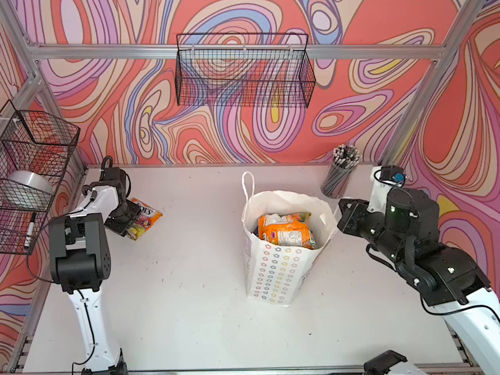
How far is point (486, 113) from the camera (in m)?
0.80
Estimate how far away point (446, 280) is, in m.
0.44
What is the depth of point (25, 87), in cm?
90.7
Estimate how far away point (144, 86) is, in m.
1.03
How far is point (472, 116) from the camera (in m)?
0.84
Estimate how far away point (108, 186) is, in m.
0.75
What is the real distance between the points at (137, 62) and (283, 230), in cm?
67.1
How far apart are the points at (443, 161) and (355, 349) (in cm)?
60.4
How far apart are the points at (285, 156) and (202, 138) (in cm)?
33.7
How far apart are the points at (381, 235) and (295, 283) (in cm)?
30.3
